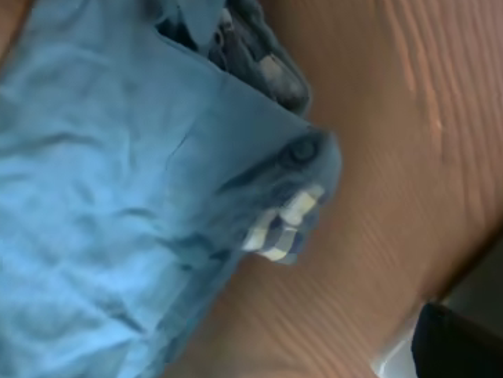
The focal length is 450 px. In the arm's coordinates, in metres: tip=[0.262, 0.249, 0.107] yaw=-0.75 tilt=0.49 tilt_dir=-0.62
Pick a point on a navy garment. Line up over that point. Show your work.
Navy garment: at (129, 161)
Spot straight below the gripper: (71, 169)
Offset right in the image ≈ 0.023 m
Offset up in the image ≈ 0.001 m
Image right, in the arm's axes = (cos(yaw), sin(yaw)) = (cos(-0.75), sin(-0.75)) = (0.732, -0.682)
Image up, in the arm's axes = (-sin(yaw), cos(yaw)) = (0.682, 0.732)
Move = offset right × image right + offset up × image up = 0.023 × (0.732, -0.682) + 0.001 × (0.682, 0.732) = (0.018, -0.015) m
Target = tip + move = (0.262, 0.249) + (0.018, -0.015) = (0.280, 0.234) m
Length of the move = √(0.018² + (-0.015)²) = 0.023 m
Lined up already (within 0.02 m)? 0.023 ≥ 0.02, so no
